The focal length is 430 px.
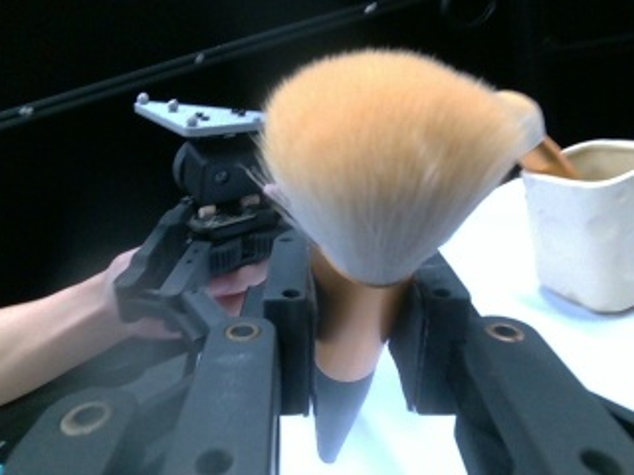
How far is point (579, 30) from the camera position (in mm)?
1205

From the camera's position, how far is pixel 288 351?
0.076 m

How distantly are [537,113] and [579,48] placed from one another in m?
1.124

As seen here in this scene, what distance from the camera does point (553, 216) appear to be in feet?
1.059

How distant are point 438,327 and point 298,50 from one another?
1283mm

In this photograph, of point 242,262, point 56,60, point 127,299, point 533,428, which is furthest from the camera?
point 56,60

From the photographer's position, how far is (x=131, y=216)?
1.262m

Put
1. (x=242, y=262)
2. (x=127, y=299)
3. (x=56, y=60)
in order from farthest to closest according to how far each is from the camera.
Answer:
(x=56, y=60) > (x=242, y=262) > (x=127, y=299)

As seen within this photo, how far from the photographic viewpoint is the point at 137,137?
119.7 centimetres

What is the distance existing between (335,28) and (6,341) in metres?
1.165

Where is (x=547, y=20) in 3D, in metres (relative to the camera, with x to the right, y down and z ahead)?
(0.675, -0.635, 1.258)

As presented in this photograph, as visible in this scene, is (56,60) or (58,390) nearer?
(58,390)

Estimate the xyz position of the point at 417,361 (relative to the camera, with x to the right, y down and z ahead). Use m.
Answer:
(0.018, 0.023, 0.080)

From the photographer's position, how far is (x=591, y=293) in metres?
0.322

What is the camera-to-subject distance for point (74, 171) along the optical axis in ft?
3.917

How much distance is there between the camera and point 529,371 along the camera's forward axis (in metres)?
0.062

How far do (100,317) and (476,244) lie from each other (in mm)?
385

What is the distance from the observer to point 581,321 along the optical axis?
1.068 feet

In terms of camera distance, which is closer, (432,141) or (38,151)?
(432,141)

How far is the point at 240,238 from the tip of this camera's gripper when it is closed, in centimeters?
13.5

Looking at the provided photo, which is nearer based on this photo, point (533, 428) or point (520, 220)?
point (533, 428)

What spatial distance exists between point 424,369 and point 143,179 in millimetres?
1280

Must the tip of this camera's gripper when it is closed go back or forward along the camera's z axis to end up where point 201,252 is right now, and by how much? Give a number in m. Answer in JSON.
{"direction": "forward", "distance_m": 0.101}

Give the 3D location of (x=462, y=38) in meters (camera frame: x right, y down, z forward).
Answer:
(0.444, -0.608, 1.311)

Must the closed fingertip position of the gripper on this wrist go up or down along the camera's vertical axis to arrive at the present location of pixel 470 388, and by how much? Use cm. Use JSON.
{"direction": "down", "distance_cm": 1.8}

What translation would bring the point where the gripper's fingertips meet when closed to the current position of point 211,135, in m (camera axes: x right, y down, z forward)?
(-0.063, -0.060, 0.112)

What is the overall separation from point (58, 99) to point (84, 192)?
0.840 ft
